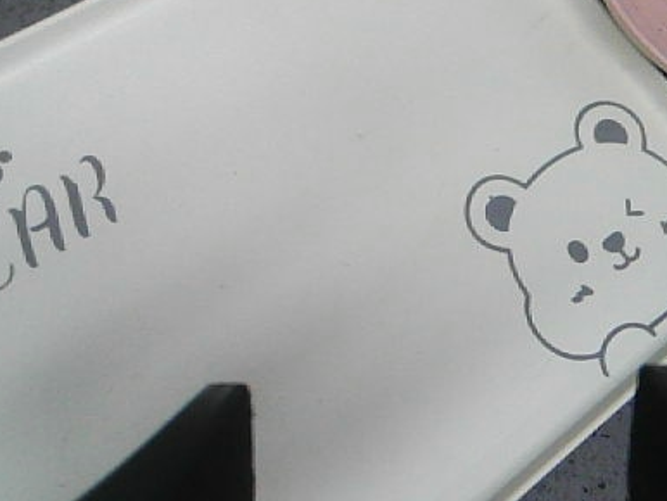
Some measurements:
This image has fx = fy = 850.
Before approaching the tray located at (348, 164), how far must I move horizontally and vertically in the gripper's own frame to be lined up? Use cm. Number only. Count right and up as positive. (-3.5, -4.3)
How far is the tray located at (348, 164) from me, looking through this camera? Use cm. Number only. 36.8
